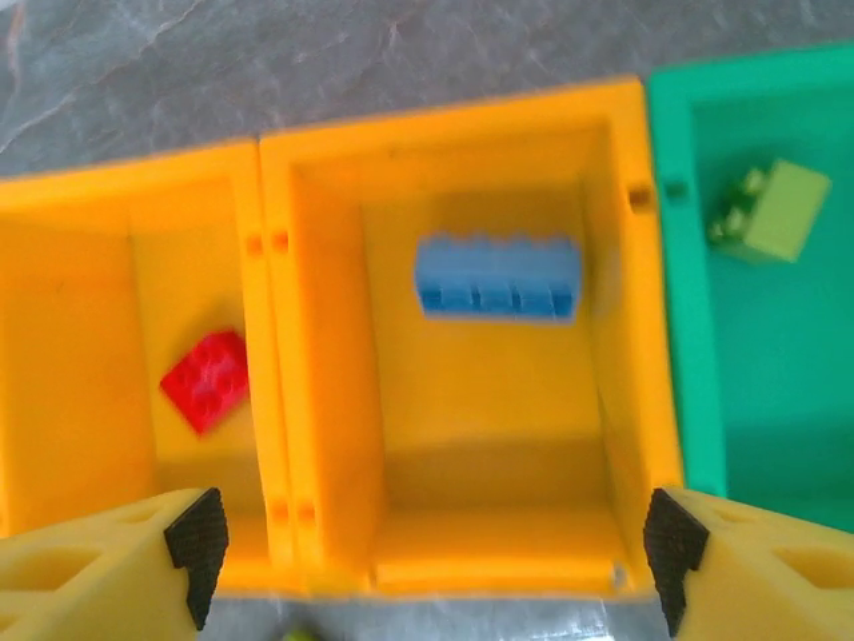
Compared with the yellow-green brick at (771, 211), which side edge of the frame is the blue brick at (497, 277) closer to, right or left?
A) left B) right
A

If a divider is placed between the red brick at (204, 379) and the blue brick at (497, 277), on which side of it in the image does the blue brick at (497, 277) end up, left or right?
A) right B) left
A

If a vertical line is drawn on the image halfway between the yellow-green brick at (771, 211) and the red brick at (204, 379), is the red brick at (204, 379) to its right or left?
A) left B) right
A

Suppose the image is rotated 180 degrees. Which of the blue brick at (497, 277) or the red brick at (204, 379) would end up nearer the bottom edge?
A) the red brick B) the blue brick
B

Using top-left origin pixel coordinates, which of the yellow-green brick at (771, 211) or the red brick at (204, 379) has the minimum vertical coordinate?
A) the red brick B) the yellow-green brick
B

